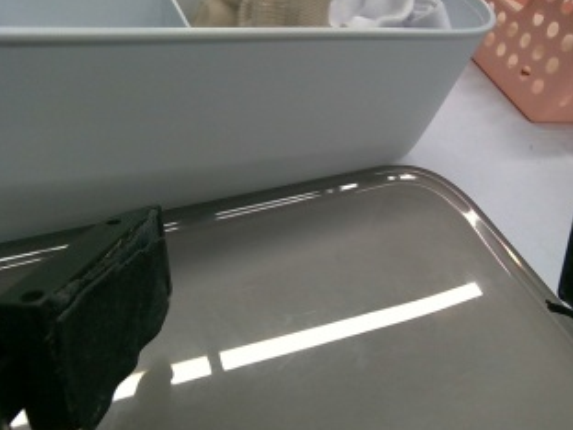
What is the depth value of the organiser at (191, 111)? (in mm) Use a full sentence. The organiser at (191, 111) sits 120 millimetres from the camera.
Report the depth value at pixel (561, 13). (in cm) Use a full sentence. The z-distance from the camera to pixel (561, 13) is 23.2 centimetres.
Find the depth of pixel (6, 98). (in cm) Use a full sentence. Looking through the camera, pixel (6, 98) is about 9.7 centimetres away.
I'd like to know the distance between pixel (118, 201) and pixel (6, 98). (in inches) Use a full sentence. The Euclidean distance from pixel (118, 201) to pixel (6, 98) measures 1.9 inches.
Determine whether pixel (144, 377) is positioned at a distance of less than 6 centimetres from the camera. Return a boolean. false
